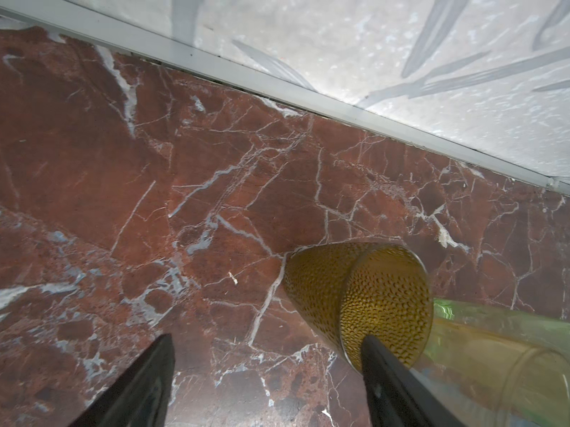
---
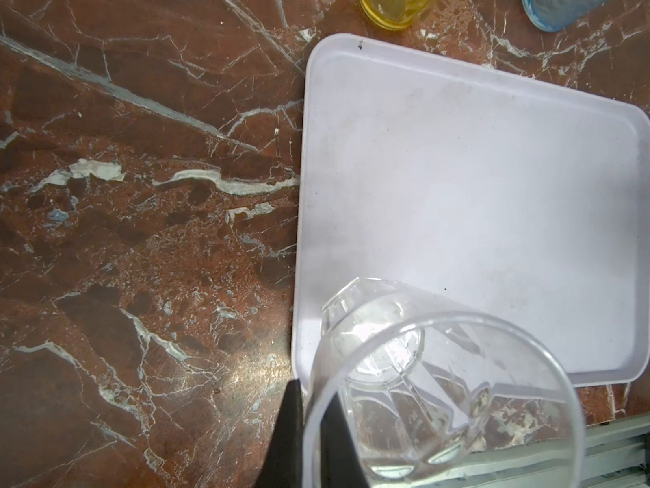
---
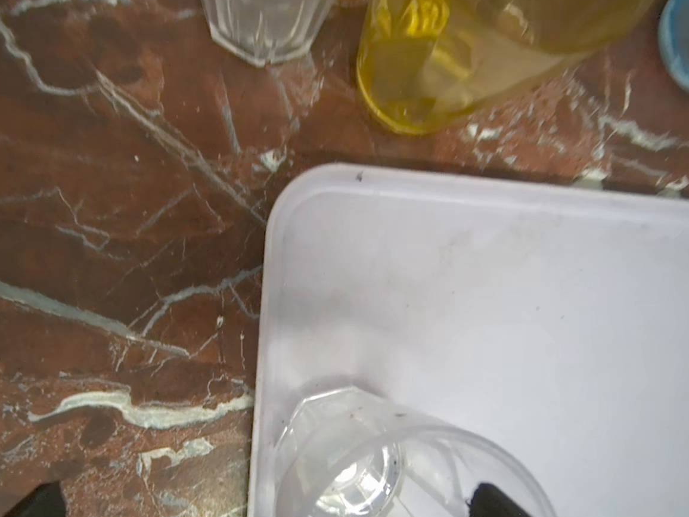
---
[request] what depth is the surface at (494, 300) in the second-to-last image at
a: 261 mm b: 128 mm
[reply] a
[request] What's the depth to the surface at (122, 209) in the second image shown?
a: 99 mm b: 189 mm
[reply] b
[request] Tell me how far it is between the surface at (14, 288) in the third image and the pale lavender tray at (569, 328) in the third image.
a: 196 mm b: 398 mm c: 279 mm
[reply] c
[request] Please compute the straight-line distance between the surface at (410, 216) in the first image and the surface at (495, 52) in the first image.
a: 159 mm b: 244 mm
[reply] a
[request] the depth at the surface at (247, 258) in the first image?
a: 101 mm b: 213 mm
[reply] b
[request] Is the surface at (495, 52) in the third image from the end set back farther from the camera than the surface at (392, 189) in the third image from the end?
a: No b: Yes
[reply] a
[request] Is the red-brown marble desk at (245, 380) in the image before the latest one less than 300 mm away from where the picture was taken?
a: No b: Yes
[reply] b
